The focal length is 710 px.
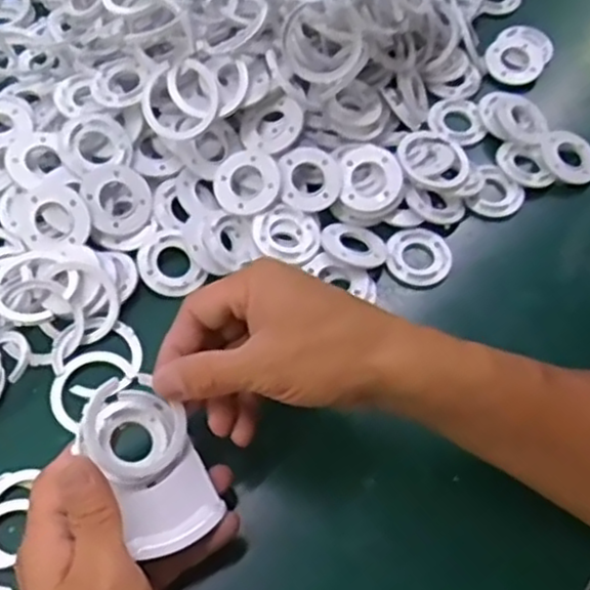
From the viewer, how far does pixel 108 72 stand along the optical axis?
48.7cm

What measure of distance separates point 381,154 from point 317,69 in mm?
73

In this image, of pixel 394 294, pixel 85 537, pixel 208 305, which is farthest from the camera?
pixel 394 294

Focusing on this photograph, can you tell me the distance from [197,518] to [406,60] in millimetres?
351

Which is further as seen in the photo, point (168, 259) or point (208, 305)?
point (168, 259)

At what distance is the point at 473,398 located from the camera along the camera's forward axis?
335 millimetres

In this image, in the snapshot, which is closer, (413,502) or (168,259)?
(413,502)

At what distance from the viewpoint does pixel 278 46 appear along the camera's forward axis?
473 millimetres

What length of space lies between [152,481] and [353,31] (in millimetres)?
304

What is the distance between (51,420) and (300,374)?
0.169m

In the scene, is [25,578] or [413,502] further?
[413,502]

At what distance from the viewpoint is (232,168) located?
18.76 inches

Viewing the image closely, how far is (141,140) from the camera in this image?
0.487m

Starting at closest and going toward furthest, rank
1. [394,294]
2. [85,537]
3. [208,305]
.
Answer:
[85,537] < [208,305] < [394,294]

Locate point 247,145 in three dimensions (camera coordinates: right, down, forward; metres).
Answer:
(-0.031, -0.098, 0.486)

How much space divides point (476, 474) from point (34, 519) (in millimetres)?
233

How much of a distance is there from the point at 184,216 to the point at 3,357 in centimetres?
14.2

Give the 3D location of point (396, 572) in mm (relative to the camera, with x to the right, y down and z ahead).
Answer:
(56, 151, 378)

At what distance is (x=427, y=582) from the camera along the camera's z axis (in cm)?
37.5

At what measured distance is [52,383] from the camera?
1.380 feet

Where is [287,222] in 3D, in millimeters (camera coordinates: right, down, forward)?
(-5, -46, 471)

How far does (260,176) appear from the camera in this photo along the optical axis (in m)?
0.475

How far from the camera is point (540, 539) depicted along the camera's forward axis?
0.377m
